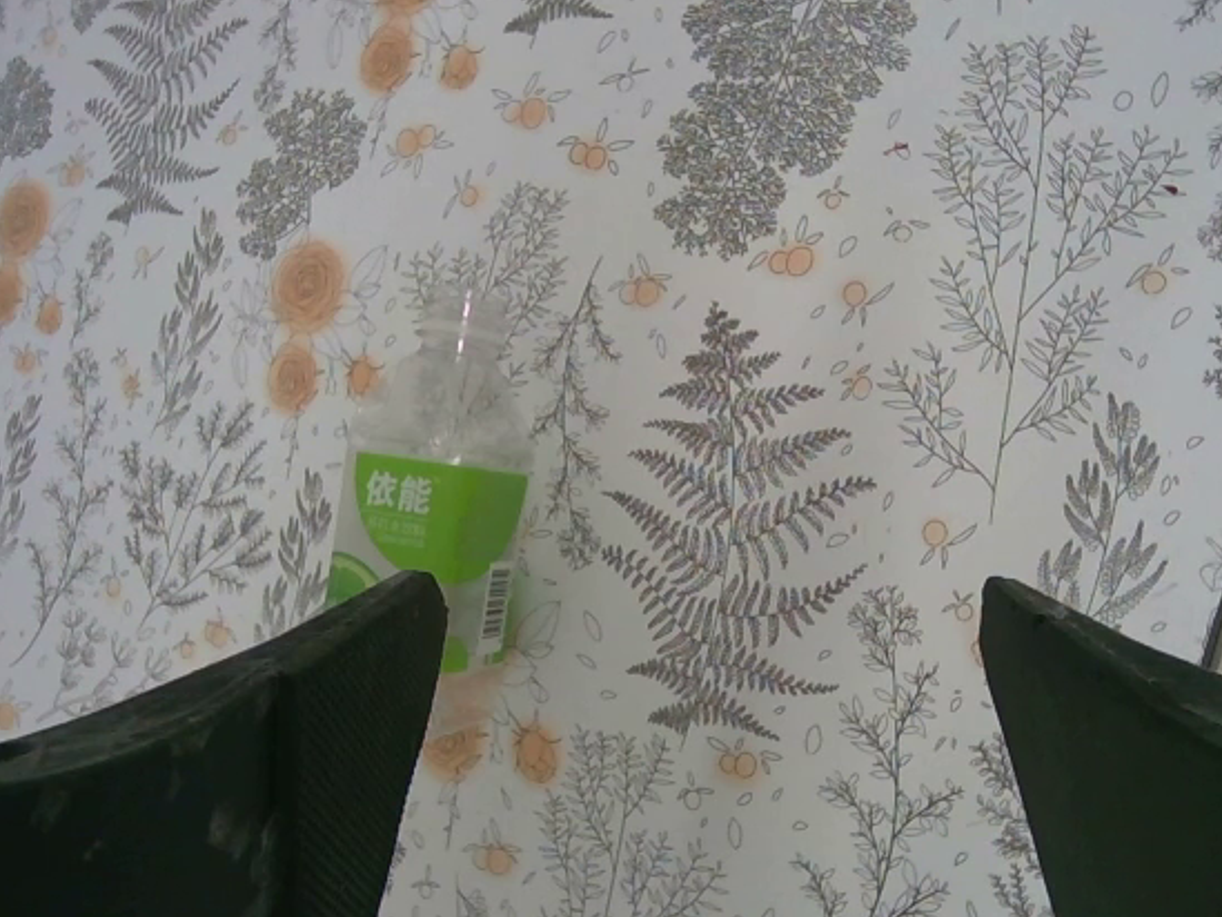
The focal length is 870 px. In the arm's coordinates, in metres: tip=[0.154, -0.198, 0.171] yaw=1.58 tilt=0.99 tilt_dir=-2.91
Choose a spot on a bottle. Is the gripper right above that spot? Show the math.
Bottle: at (452, 524)
Spot straight below the gripper: (861, 576)
Offset right in the picture: about -0.130 m
Offset up in the picture: about 0.017 m
Picture right, in the arm's axes = (cos(yaw), sin(yaw)) = (cos(1.58), sin(1.58)) = (-0.009, 1.000)
Picture up, in the arm's axes = (-sin(yaw), cos(yaw)) = (-1.000, -0.009)
Move = offset right * picture right + offset up * picture up = -0.130 * (-0.009, 1.000) + 0.017 * (-1.000, -0.009) = (-0.016, -0.130) m
Target = tip + move = (0.154, -0.198) + (-0.016, -0.130) = (0.138, -0.328) m
Distance to move = sqrt((-0.016)^2 + (-0.130)^2) = 0.131 m
Lined up (within 0.02 m)? 0.131 >= 0.02, so no
